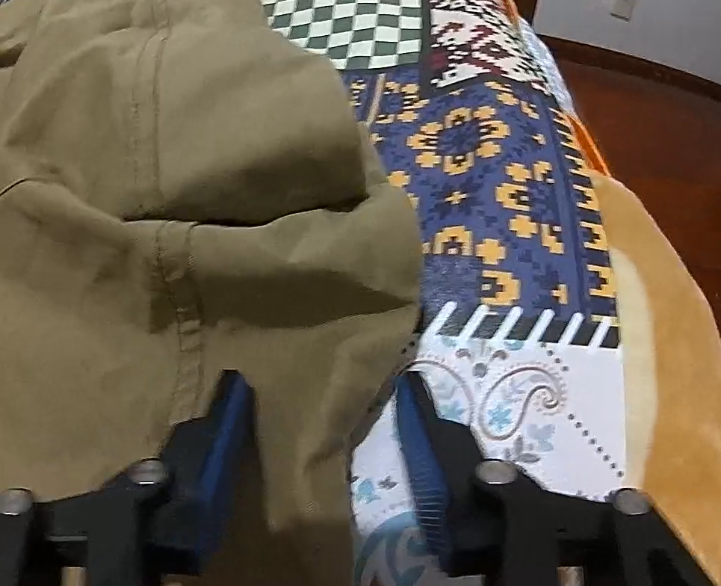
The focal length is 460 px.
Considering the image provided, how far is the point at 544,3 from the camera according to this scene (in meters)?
1.18

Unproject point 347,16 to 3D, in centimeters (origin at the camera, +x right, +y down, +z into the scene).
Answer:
(-0.5, -17.5, 25.7)

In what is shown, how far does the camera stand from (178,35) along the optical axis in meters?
0.14

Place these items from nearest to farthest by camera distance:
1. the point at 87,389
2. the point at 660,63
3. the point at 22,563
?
1. the point at 22,563
2. the point at 87,389
3. the point at 660,63

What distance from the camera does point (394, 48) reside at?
23.5 centimetres

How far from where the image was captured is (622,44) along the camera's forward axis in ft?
4.17

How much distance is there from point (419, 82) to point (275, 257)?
14.6 centimetres

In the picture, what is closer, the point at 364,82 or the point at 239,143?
the point at 239,143

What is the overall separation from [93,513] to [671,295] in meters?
0.19

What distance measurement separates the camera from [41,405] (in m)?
0.11

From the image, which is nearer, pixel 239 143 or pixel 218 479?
pixel 218 479

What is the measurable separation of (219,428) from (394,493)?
1.90 inches

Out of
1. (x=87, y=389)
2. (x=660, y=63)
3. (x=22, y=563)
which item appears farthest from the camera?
(x=660, y=63)

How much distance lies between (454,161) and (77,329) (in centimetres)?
14.5

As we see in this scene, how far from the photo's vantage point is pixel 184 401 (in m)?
0.11

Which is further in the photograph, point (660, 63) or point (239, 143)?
point (660, 63)

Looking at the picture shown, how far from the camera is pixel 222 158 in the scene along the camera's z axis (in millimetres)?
114

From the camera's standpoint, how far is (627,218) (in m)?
0.15

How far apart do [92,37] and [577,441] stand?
0.712 feet

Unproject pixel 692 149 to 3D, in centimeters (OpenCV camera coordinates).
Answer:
(107.1, -43.3, 114.1)

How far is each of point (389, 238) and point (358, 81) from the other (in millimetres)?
138

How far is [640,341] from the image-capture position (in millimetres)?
128

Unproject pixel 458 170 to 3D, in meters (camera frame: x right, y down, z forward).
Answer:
(0.037, -0.045, 0.167)
